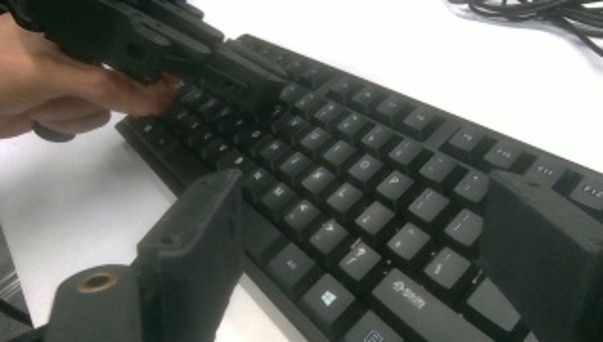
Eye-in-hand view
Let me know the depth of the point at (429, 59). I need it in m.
0.28 m

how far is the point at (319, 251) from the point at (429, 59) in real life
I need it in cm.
17 cm

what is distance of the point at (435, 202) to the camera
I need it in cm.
17 cm

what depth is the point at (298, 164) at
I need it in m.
0.21 m

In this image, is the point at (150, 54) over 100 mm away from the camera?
Yes

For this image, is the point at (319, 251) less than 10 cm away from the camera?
No

